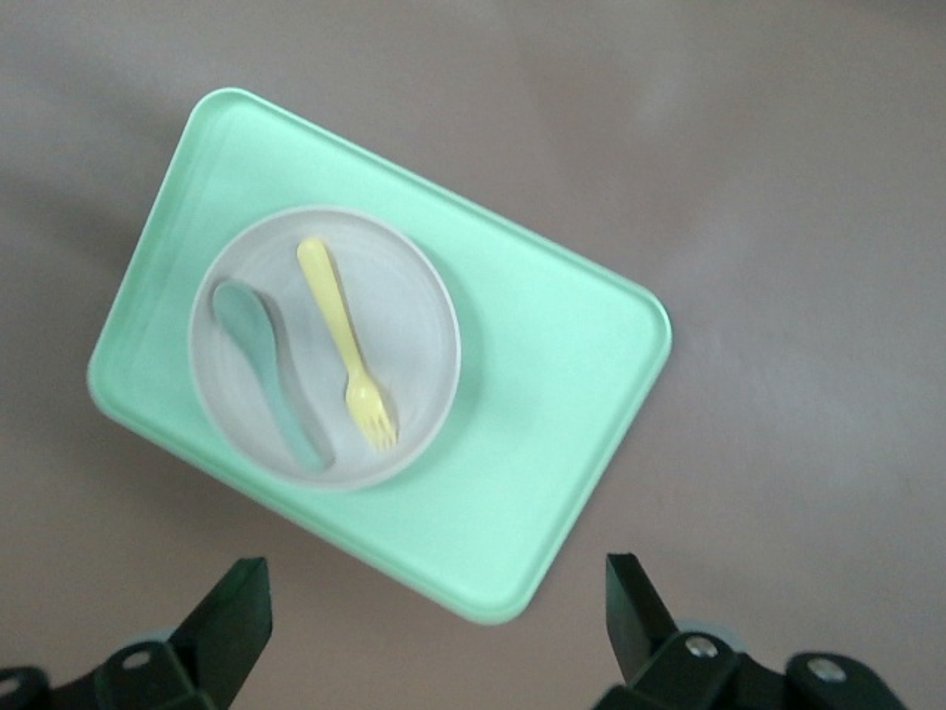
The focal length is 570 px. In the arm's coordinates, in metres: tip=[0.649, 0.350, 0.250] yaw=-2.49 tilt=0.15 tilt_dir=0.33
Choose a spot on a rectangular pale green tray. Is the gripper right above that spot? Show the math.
Rectangular pale green tray: pixel (566, 340)
Going straight down, the gripper lands at: (507, 417)
Error right in the picture ≈ 0.042 m
Error up in the picture ≈ 0.053 m
Picture right, in the arm's axes = (cos(yaw), sin(yaw)) = (cos(-2.49), sin(-2.49)) = (-0.795, -0.606)
Picture up, in the arm's axes = (-sin(yaw), cos(yaw)) = (0.606, -0.795)
Move = error right · picture right + error up · picture up = 0.042 · (-0.795, -0.606) + 0.053 · (0.606, -0.795) = (-0.001, -0.068) m
Goal = tip + move = (0.649, 0.350) + (-0.001, -0.068) = (0.648, 0.282) m
Distance to move = √((-0.001)² + (-0.068)²) = 0.068 m
Lined up (within 0.02 m)? 0.068 ≥ 0.02, so no
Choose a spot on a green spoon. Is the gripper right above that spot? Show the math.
Green spoon: pixel (241, 314)
Going straight down, the gripper lands at: (507, 417)
Error right in the picture ≈ -0.182 m
Error up in the picture ≈ 0.075 m
Picture right, in the arm's axes = (cos(yaw), sin(yaw)) = (cos(-2.49), sin(-2.49)) = (-0.795, -0.606)
Picture up, in the arm's axes = (-sin(yaw), cos(yaw)) = (0.606, -0.795)
Move = error right · picture right + error up · picture up = -0.182 · (-0.795, -0.606) + 0.075 · (0.606, -0.795) = (0.190, 0.051) m
Goal = tip + move = (0.649, 0.350) + (0.190, 0.051) = (0.839, 0.401) m
Distance to move = √(0.190² + 0.051²) = 0.197 m
Lined up (within 0.02 m)? 0.197 ≥ 0.02, so no
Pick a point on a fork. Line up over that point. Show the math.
Fork: pixel (362, 395)
Going straight down, the gripper lands at: (507, 417)
Error right in the picture ≈ -0.103 m
Error up in the picture ≈ 0.015 m
Picture right, in the arm's axes = (cos(yaw), sin(yaw)) = (cos(-2.49), sin(-2.49)) = (-0.795, -0.606)
Picture up, in the arm's axes = (-sin(yaw), cos(yaw)) = (0.606, -0.795)
Move = error right · picture right + error up · picture up = -0.103 · (-0.795, -0.606) + 0.015 · (0.606, -0.795) = (0.091, 0.050) m
Goal = tip + move = (0.649, 0.350) + (0.091, 0.050) = (0.740, 0.400) m
Distance to move = √(0.091² + 0.050²) = 0.104 m
Lined up to begin with (within 0.02 m)? 0.104 ≥ 0.02, so no
